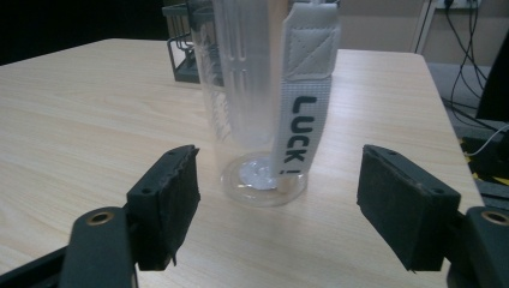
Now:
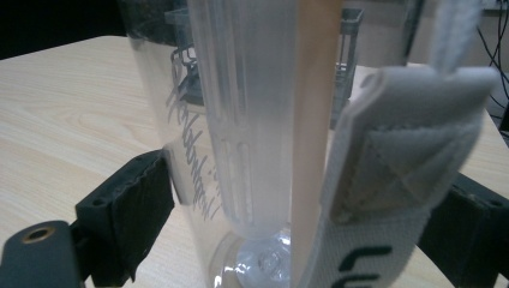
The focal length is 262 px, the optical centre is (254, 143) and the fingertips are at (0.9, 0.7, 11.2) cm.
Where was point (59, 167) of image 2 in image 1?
[97, 130]
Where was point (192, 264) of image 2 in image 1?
[211, 176]
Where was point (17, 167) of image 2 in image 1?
[64, 131]
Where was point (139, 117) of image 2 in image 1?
[154, 96]
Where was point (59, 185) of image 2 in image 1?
[101, 140]
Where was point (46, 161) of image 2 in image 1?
[85, 127]
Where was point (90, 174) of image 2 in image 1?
[123, 133]
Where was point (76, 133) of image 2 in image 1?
[104, 109]
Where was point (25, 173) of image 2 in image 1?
[72, 135]
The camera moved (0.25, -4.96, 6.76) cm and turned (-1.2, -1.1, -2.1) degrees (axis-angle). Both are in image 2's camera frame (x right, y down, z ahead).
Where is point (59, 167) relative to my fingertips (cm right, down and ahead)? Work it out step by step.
Same point in image 1: (97, 130)
Lens distortion: small
Without the rotation = (97, 130) rotated by (1.2, 1.1, 2.1) degrees = (104, 119)
Disparity in y = 119 − 167 = -48 px
Pixels from centre = 119 − 143 = -24 px
Depth = (focal length × move down − pixels from centre × move ahead) ÷ disparity = (262 × (-4.96) − (-24) × 6.76) ÷ (-48) = (-1299.52 − (-162.24)) ÷ (-48) = -1137.28 ÷ (-48) = 23.7 cm
Right of the camera ≈ -17.8 cm
Down from the camera ≈ 2.2 cm
Offset = (right, down, depth) − fingertips = (-17.8, 2.2, 23.7) − (0.9, 0.7, 11.2) = (-18.7, 1.5, 12.5) cm
Between the fingers? no
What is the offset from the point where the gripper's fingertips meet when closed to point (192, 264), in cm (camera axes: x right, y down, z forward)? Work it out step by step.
Same point in image 1: (211, 176)
Lens distortion: small
Without the rotation = (211, 176) rotated by (1.2, 1.1, 2.1) degrees = (215, 169)
Disparity in y = 169 − 264 = -95 px
Pixels from centre = 169 − 143 = 26 px
Depth = (focal length × move down − pixels from centre × move ahead) ÷ disparity = (262 × (-4.96) − 26 × 6.76) ÷ (-95) = (-1299.52 − 175.76) ÷ (-95) = -1475.28 ÷ (-95) = 15.5 cm
Right of the camera = (x − centre x) × depth ÷ focal length = (192 − 254) × 15.5 ÷ 262 = -3.7 cm
Down from the camera = (y − centre y) × depth ÷ focal length = (264 − 143) × 15.5 ÷ 262 = 7.2 cm
Offset = (right, down, depth) − fingertips = (-3.7, 7.2, 15.5) − (0.9, 0.7, 11.2) = (-4.6, 6.5, 4.3) cm
Between the fingers? no
